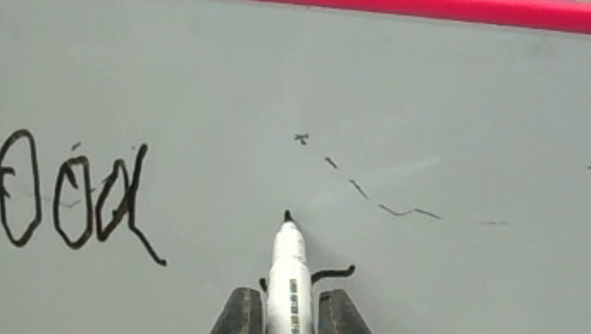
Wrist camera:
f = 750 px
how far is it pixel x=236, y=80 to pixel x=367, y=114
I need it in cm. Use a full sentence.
The real-world distance between pixel x=236, y=80 and pixel x=367, y=114 is approximately 4 centimetres.
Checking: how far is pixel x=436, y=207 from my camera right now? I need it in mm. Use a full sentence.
The distance from the camera to pixel x=436, y=207 is 188 millimetres.
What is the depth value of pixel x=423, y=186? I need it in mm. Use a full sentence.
From the lens, pixel x=423, y=186 is about 189 millimetres away.
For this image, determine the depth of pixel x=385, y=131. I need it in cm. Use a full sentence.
Pixel x=385, y=131 is at a depth of 19 centimetres.
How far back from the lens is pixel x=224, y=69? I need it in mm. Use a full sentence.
Seen from the camera, pixel x=224, y=69 lies at a depth of 202 millimetres.
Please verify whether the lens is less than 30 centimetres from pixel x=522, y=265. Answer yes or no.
Yes
